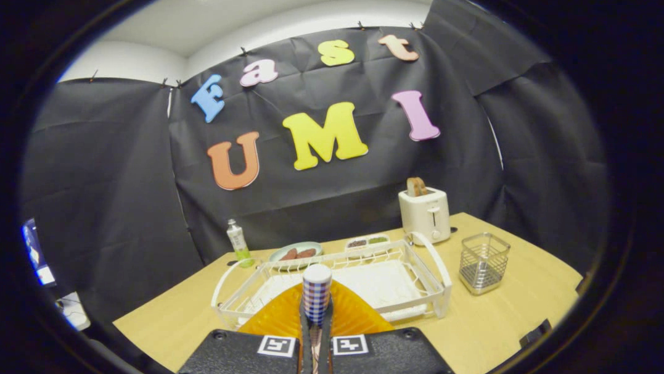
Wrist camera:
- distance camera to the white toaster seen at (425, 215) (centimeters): 52.6
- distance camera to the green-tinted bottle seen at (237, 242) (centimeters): 62.7
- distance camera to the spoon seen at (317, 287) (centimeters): 8.3
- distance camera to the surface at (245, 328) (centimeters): 6.5
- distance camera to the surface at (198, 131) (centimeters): 92.1
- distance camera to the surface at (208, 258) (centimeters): 95.4
